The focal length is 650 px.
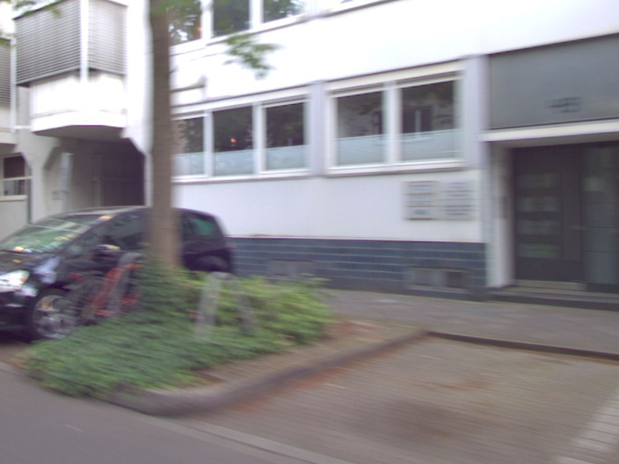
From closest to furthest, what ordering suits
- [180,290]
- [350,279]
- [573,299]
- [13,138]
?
[180,290], [573,299], [350,279], [13,138]

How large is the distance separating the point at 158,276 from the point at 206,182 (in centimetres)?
754

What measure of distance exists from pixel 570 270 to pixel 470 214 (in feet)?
5.77

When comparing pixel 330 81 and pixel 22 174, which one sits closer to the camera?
pixel 330 81

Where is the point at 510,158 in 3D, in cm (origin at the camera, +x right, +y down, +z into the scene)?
(321, -118, 1121)

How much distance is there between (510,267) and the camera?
11160mm

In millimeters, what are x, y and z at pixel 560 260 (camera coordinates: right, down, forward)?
(3823, 414, 10882)

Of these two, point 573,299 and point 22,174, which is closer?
point 573,299

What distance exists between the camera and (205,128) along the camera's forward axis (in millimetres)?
13315

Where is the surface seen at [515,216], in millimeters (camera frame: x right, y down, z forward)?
(3280, -260, 11206)

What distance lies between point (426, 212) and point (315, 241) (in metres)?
2.15

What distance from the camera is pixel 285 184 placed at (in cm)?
1233

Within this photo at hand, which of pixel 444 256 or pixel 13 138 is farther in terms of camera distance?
pixel 13 138

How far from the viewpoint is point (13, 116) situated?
56.5 ft

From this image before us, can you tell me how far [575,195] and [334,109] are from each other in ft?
13.4

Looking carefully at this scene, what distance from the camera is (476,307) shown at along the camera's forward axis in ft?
33.2

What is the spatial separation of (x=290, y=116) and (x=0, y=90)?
26.7 feet

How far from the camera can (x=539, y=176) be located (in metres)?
11.1

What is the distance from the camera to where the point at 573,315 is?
369 inches

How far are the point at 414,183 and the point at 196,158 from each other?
501 centimetres

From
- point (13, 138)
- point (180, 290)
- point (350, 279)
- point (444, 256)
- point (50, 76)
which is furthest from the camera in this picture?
point (13, 138)

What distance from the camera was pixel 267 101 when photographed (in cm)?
1251

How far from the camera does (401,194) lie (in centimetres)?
1109
